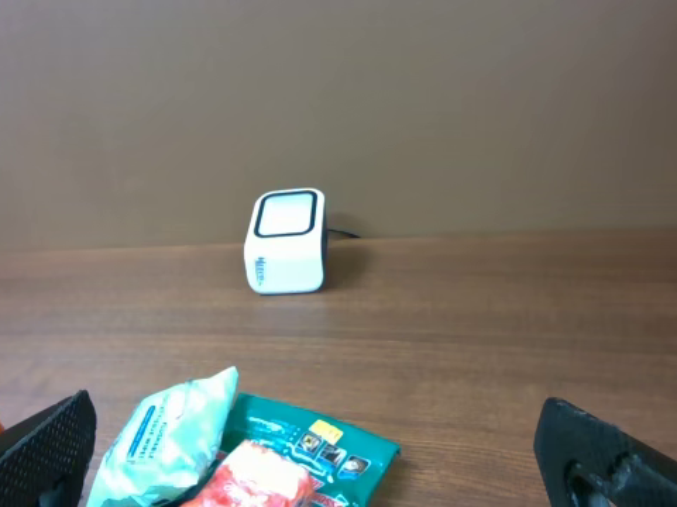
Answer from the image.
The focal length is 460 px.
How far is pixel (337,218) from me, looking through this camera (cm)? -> about 64 centimeters
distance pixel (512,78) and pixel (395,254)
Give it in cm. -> about 24 centimeters
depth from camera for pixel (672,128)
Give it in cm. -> about 52 centimeters
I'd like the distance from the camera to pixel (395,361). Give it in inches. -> about 16 inches
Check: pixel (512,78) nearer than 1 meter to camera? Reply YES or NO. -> YES
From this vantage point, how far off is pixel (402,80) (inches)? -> about 21 inches
